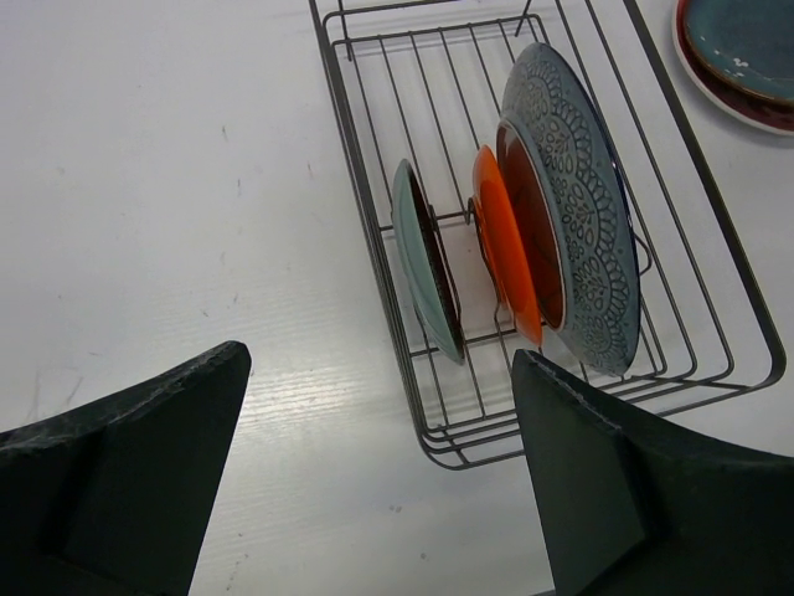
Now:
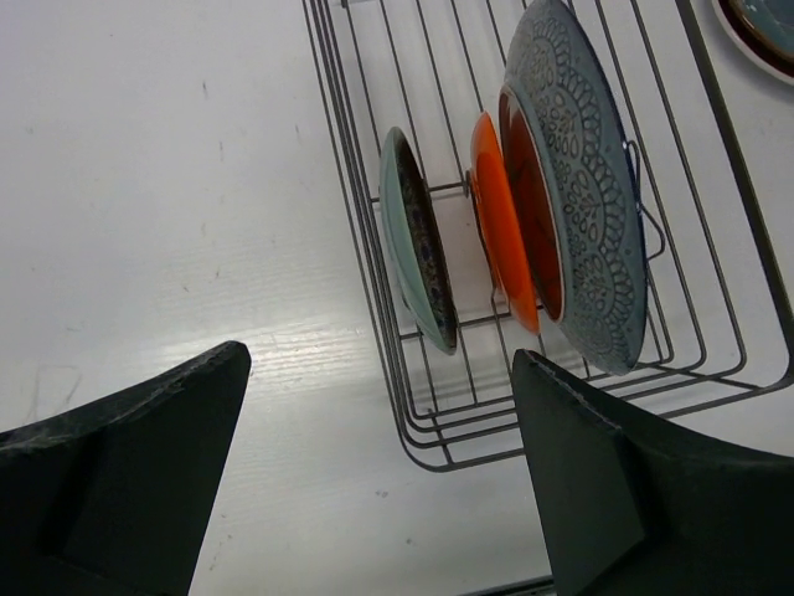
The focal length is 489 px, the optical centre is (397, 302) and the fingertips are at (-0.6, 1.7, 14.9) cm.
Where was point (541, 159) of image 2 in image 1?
[539, 178]
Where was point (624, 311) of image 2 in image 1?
[621, 306]
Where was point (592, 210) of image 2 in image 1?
[587, 217]
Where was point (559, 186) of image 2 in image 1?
[556, 200]
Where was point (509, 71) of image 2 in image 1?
[506, 108]
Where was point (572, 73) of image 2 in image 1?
[564, 103]
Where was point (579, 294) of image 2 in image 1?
[579, 296]
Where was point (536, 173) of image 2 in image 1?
[534, 192]
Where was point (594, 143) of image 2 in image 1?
[586, 159]
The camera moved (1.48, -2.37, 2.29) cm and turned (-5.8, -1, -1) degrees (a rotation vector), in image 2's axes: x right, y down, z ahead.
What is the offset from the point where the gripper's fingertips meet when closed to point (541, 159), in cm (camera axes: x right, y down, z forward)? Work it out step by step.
In image 1: (539, 178)
Lens distortion: small
Corrected for the turn = (539, 178) rotated by (5.8, 1, 1) degrees = (556, 126)
Disparity in y = 126 - 159 = -33 px
Pixels from centre = 126 - 302 = -176 px
Depth = (focal length · move down - pixels from centre · move ahead) / disparity = (489 · (-2.37) - (-176) · 2.29) / (-33) = (-1158.93 - (-403.04)) / (-33) = -755.89 / (-33) = 22.9 cm
Right of the camera = (x - centre x) · depth / focal length = (541 - 397) · 22.9 / 489 = 6.7 cm
Down from the camera = (y - centre y) · depth / focal length = (159 - 302) · 22.9 / 489 = -6.7 cm
From the fingertips = (right, down, depth) - fingertips = (6.7, -6.7, 22.9) - (-0.6, 1.7, 14.9) = (7.3, -8.4, 8.0) cm
Between the fingers? no
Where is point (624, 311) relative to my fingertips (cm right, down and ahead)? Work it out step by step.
In image 1: (621, 306)
Lens distortion: small
Corrected for the turn = (621, 306) rotated by (5.8, 1, 1) degrees = (633, 260)
Disparity in y = 260 - 311 = -51 px
Pixels from centre = 260 - 302 = -42 px
Depth = (focal length · move down - pixels from centre · move ahead) / disparity = (489 · (-2.37) - (-42) · 2.29) / (-51) = (-1158.93 - (-96.18)) / (-51) = -1062.75 / (-51) = 20.8 cm
Right of the camera = (x - centre x) · depth / focal length = (624 - 397) · 20.8 / 489 = 9.7 cm
Down from the camera = (y - centre y) · depth / focal length = (311 - 302) · 20.8 / 489 = 0.4 cm
From the fingertips = (right, down, depth) - fingertips = (9.7, 0.4, 20.8) - (-0.6, 1.7, 14.9) = (10.3, -1.3, 5.9) cm
Between the fingers? no
